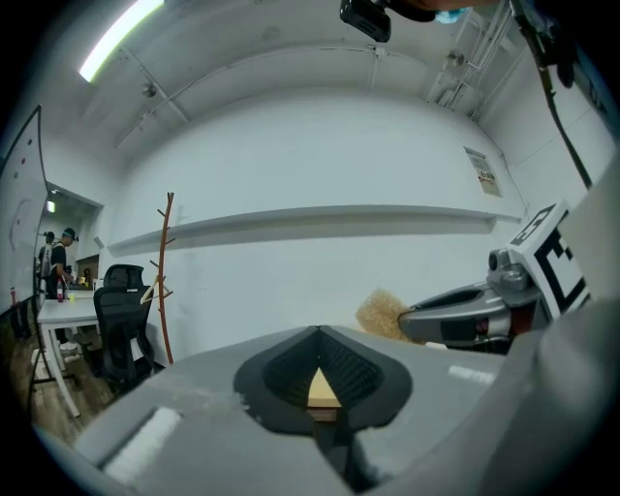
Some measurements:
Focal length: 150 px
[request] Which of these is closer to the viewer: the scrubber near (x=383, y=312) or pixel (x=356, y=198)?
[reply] The scrubber near (x=383, y=312)
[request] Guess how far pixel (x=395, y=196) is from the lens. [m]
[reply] Approximately 0.820 metres
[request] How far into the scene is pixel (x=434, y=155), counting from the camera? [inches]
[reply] Approximately 34.0 inches
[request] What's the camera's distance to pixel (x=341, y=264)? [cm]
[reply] Approximately 92.3 centimetres
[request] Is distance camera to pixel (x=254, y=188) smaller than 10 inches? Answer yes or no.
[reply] No
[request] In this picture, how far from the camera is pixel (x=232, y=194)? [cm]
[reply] Approximately 90.6 centimetres
